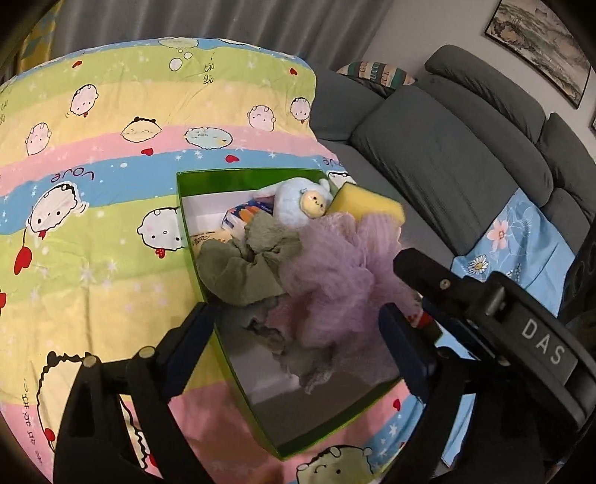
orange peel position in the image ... Orange peel not found
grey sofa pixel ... 447,149
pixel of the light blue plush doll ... 302,201
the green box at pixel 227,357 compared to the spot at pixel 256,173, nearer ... The green box at pixel 227,357
